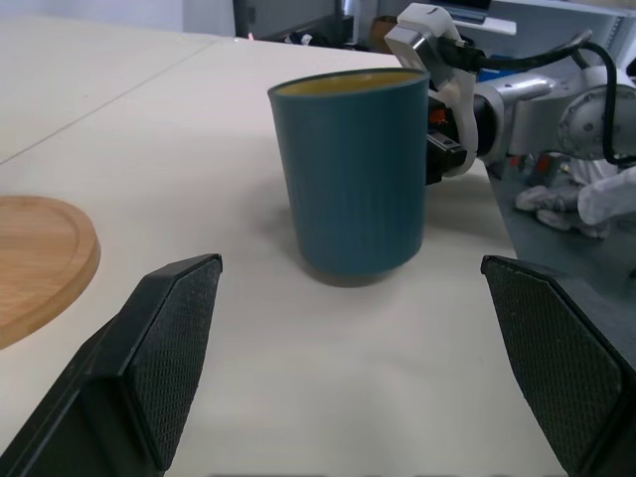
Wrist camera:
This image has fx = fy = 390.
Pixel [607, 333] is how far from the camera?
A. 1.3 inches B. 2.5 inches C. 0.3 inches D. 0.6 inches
B

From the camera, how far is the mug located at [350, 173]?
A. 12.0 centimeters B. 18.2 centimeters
B

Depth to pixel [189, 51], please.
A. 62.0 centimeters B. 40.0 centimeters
A

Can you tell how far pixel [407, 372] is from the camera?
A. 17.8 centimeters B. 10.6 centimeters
A

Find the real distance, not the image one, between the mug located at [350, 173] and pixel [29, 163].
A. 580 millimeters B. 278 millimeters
B

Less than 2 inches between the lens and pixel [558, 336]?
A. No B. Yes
A

